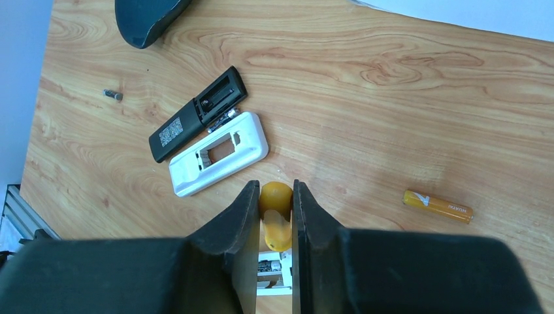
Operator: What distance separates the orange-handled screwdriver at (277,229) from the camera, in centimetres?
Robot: 13 centimetres
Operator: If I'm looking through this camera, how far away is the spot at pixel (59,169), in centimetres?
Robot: 52 centimetres
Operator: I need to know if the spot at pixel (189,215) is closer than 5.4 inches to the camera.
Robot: No
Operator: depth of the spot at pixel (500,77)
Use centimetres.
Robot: 18 centimetres
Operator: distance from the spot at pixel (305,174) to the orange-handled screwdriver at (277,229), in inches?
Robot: 5 inches
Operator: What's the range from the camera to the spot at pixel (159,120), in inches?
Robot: 15 inches
